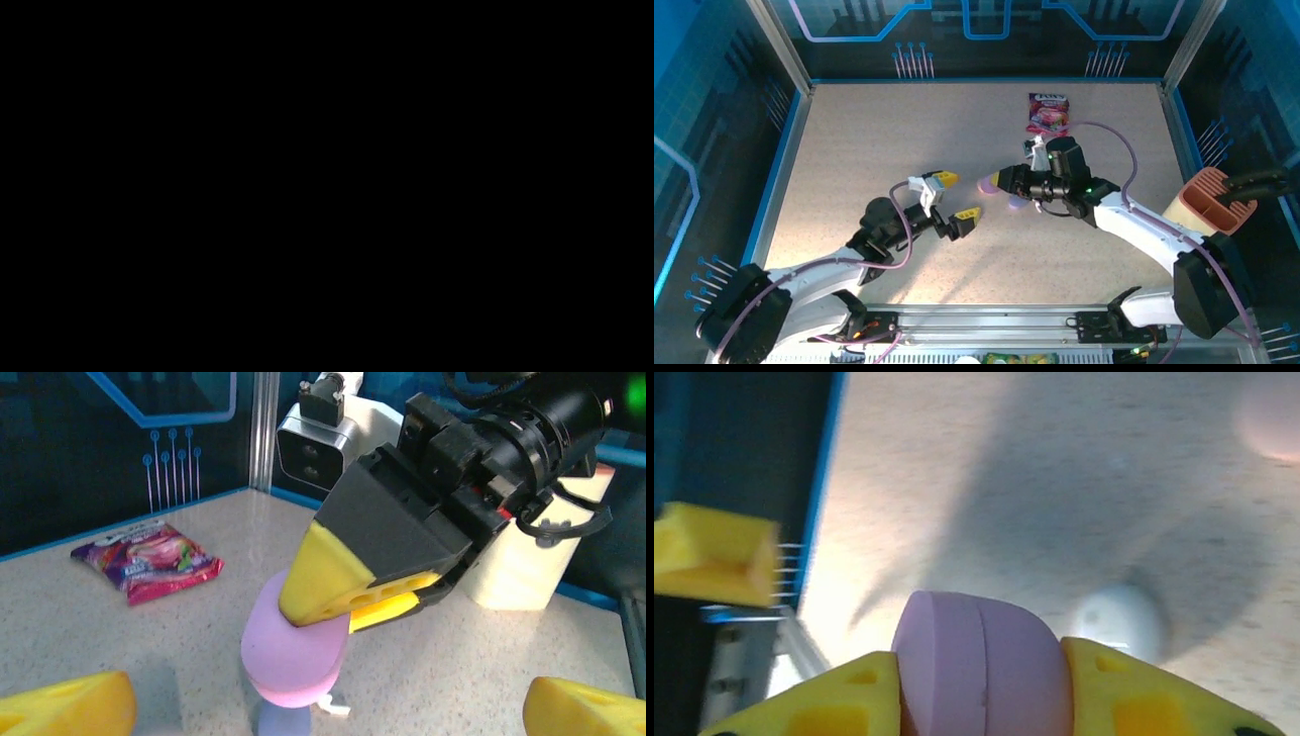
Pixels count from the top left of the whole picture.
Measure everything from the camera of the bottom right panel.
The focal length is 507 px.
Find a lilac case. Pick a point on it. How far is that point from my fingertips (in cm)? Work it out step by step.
Where the fingertips would meet: at (983, 675), depth ≈ 9.3 cm
Lilac case: at (981, 670), depth ≈ 7.1 cm
Ahead = object depth − fingertip depth = 7.1 − 9.3 = -2.2 cm
Right of the fingertips ≈ -0.1 cm
Down from the fingertips ≈ -0.9 cm
Straight-line distance = √(ahead² + right² + down²) = √((-2.2)² + (-0.1)² + (-0.9)²) = 2.4 cm
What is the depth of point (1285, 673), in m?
0.204
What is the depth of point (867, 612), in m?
0.516
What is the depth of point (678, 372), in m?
0.604
